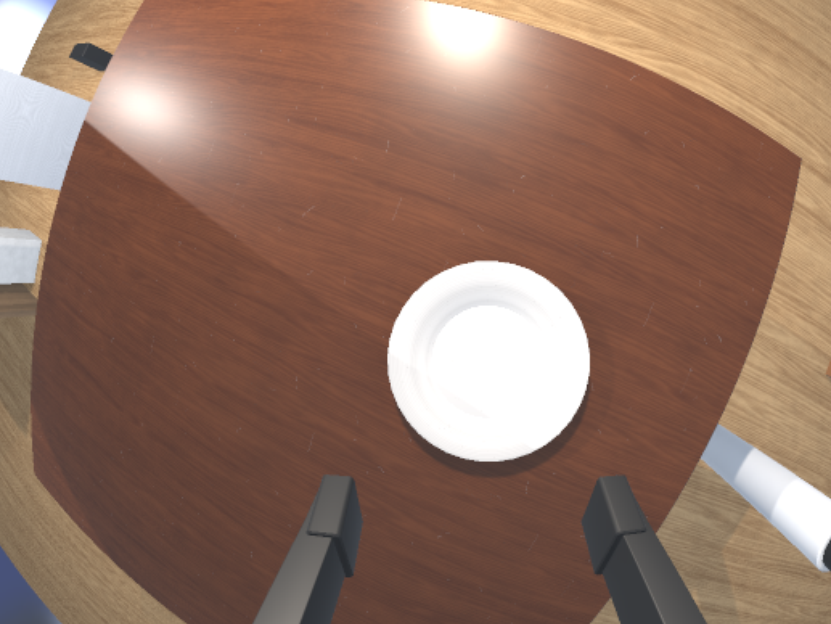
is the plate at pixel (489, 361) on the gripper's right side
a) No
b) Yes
b) Yes
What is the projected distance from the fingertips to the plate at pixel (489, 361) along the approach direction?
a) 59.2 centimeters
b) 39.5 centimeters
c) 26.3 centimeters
c) 26.3 centimeters
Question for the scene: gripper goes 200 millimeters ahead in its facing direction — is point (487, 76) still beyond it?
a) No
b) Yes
b) Yes
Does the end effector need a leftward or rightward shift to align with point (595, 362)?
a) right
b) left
a) right
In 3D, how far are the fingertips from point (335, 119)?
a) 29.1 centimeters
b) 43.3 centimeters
b) 43.3 centimeters
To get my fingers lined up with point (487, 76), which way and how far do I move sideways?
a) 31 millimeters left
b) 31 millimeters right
b) 31 millimeters right
